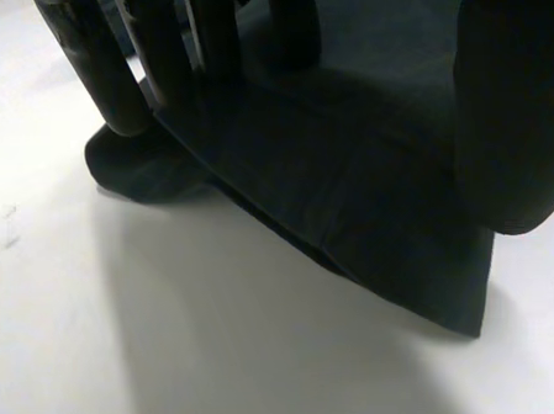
**Between the point at (x=130, y=396) and the point at (x=121, y=275), which is at greater depth?**
the point at (x=121, y=275)

**What distance separates the point at (x=114, y=300) from the camera in inches?**
6.6 inches

**Based on this photo, what's the distance between the point at (x=130, y=396) and the point at (x=3, y=274) in inches?**
3.2 inches

**Find the real distance, not the image one, between the point at (x=470, y=335) and the point at (x=109, y=328). Measure in inches.**
4.4 inches

**Depth estimate for the point at (x=470, y=335), please. Measure in inches.**
5.3 inches

**How far into the scene is the point at (x=3, y=274), counting from the camera in inches?**
7.4 inches

